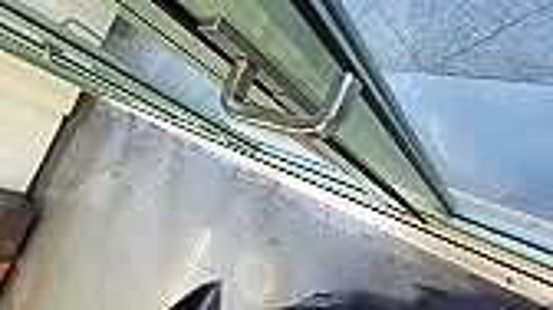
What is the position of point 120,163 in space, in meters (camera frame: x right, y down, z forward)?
(-1.344, 0.072, 2.569)

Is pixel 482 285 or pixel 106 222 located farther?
pixel 106 222

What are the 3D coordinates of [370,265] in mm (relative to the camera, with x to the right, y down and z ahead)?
(359, 421, 1131)

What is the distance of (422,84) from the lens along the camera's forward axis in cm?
107.7

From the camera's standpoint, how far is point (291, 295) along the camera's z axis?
4.180ft

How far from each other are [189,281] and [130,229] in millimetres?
781

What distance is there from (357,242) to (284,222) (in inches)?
14.29

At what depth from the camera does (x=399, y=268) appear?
3.513 feet

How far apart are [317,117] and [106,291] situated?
2.41 meters

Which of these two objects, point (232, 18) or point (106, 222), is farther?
point (106, 222)

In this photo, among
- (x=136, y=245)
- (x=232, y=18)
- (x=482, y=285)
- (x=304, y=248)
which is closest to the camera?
(x=232, y=18)

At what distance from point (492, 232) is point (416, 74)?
0.59 metres

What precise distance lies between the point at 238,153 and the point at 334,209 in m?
0.70

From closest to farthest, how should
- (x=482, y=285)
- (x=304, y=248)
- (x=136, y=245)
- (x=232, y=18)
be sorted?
(x=232, y=18)
(x=482, y=285)
(x=304, y=248)
(x=136, y=245)

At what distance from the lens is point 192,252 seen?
1.71 m

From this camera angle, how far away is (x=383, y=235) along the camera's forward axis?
3.736 ft

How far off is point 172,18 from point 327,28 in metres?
0.14

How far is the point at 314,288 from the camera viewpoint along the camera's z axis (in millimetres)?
1224

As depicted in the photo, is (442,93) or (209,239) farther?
(209,239)

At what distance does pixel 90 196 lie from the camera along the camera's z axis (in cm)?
268.2

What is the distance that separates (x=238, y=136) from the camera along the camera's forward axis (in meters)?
1.47

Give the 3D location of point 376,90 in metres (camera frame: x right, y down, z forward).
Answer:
(0.109, -0.070, 0.322)

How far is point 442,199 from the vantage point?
28.12 inches
